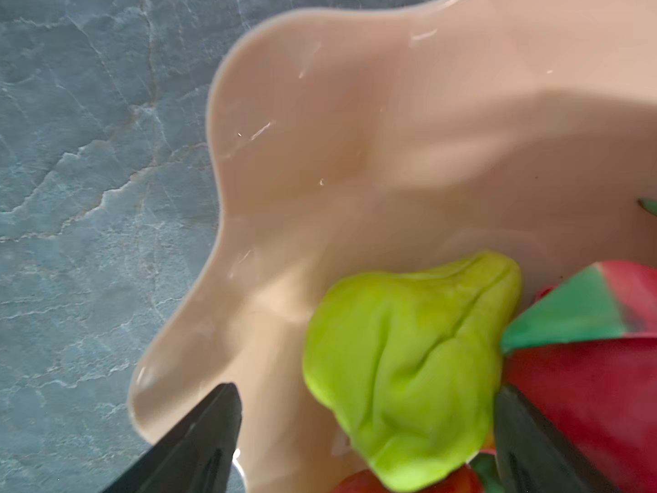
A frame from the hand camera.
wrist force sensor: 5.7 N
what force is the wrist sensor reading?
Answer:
The wrist force sensor reads 5.7 N.
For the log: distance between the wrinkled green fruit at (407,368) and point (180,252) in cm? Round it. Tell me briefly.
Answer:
Around 12 centimetres.
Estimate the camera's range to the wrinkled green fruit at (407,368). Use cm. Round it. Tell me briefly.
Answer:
That's 9 centimetres.
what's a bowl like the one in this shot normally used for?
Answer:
It's normally used for holding or serving food such as fruit.
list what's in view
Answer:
pinkish wavy-edged bowl, lumpy yellow-green item, red and green items, black gripper fingers, grey veined surface
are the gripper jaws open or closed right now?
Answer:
open
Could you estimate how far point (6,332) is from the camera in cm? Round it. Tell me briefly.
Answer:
Around 19 centimetres.
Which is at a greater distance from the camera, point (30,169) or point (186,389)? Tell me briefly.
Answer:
It's point (30,169).
